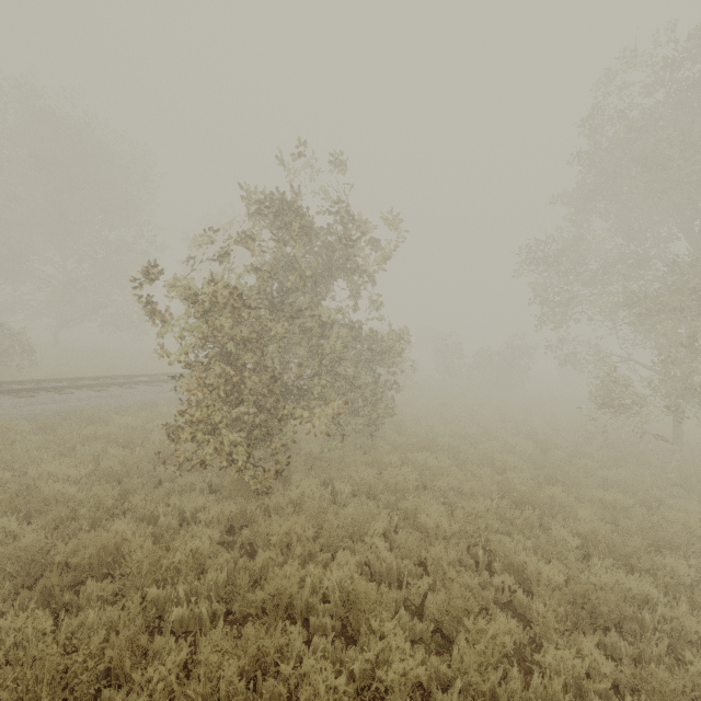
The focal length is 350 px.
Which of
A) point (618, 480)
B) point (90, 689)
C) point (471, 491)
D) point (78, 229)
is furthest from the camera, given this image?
point (78, 229)

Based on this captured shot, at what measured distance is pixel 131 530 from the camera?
514 cm

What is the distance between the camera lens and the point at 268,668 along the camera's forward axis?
361 centimetres

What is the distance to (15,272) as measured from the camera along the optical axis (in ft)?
71.3

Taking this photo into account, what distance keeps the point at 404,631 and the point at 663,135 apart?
14863 millimetres

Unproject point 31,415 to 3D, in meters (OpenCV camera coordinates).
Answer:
(-8.94, 1.82, 9.81)

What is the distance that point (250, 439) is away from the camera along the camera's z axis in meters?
7.26

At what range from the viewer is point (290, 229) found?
7.02 meters

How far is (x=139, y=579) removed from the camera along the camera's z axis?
4.39 m

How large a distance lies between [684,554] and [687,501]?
156 cm

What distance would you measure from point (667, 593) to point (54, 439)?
1213cm

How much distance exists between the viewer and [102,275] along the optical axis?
26.4 m

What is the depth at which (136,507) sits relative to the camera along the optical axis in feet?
19.1

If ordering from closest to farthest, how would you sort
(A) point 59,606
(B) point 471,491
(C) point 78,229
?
1. (A) point 59,606
2. (B) point 471,491
3. (C) point 78,229

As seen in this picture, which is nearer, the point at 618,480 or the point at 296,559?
the point at 296,559

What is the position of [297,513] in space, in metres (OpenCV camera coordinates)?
(-1.01, 3.08, 6.64)

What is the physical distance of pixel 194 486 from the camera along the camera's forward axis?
23.0 ft

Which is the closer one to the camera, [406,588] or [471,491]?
[406,588]

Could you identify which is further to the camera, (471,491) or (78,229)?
(78,229)

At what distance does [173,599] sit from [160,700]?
1327 mm

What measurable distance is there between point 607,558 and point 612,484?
181 inches

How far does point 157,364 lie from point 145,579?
68.2ft

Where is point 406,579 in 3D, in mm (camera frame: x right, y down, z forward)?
(844, 3435, 5246)
